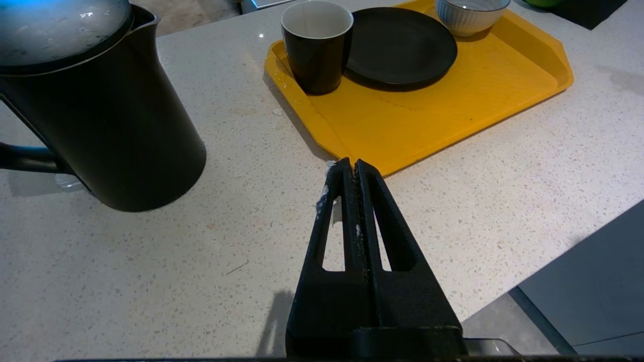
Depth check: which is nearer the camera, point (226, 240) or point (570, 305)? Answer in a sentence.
Point (226, 240) is closer.
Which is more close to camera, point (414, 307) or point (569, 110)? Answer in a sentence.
It looks like point (414, 307) is nearer.
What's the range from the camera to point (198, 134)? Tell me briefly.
0.434 m or so.
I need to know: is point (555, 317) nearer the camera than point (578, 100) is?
no
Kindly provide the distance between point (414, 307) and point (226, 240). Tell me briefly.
Around 0.304 m.
